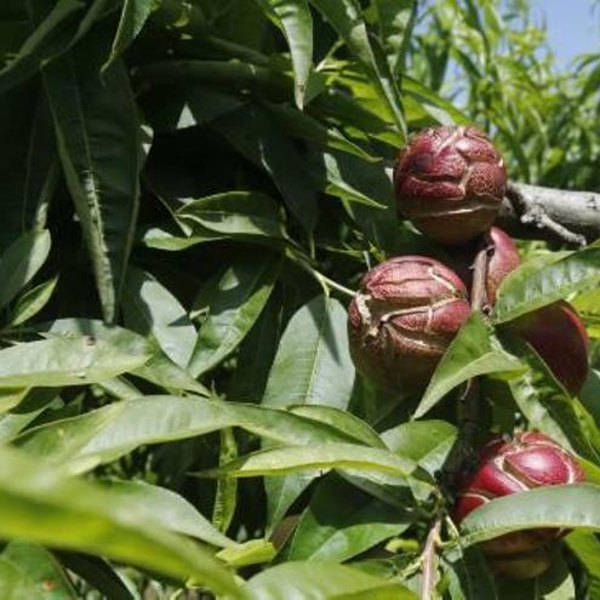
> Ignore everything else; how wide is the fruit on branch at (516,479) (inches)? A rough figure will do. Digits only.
2
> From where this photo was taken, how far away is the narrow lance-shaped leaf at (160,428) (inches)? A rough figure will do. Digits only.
24
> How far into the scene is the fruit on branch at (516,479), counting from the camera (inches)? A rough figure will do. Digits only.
27
